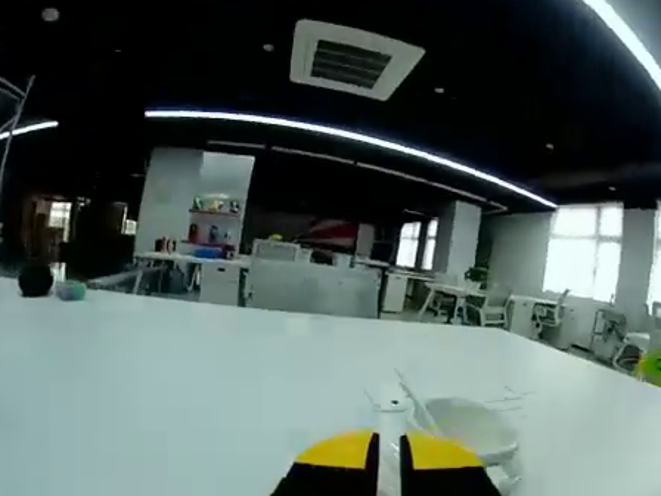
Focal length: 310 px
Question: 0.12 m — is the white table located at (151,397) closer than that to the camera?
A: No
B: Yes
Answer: A

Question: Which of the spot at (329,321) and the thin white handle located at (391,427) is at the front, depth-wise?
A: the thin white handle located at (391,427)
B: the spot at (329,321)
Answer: A

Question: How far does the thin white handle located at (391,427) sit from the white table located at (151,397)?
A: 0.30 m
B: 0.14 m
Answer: A

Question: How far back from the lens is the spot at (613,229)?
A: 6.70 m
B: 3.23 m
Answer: B

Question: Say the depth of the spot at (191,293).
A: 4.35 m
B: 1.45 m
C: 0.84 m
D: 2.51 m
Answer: A

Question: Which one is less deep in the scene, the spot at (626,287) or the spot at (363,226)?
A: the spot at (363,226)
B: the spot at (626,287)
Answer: B

